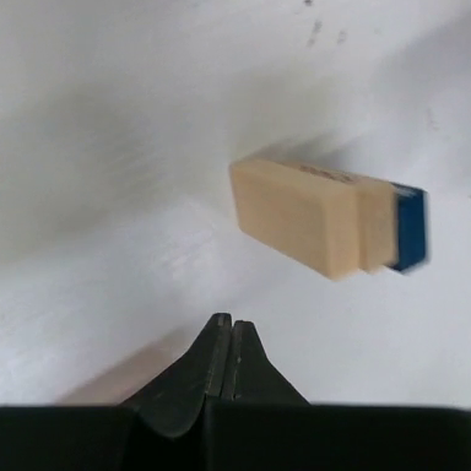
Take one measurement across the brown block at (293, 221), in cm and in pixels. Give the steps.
Actual size: about 3.1 cm
Endpoints: (287, 255), (304, 171)
Apparent size = sqrt((304 - 287)^2 + (255 - 171)^2) = 86 px
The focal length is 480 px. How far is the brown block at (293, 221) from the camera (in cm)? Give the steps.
Distance from the camera = focal length * actual size / apparent size = 480 * 3.1 / 86 = 17.3 cm
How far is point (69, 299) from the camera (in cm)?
17.5
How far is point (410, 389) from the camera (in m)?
0.315
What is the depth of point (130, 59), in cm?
16.0
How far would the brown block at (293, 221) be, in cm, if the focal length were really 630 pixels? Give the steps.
Distance from the camera = focal length * actual size / apparent size = 630 * 3.1 / 86 = 22.7 cm
